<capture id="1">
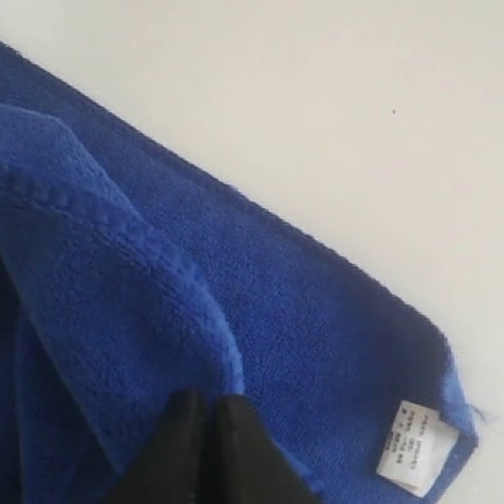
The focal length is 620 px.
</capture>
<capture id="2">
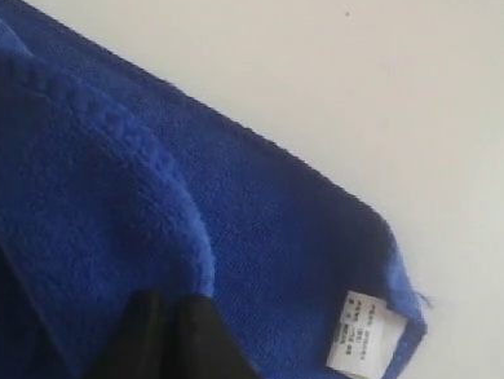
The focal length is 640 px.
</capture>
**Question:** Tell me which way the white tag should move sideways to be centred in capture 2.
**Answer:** left

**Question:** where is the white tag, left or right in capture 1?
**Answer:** right

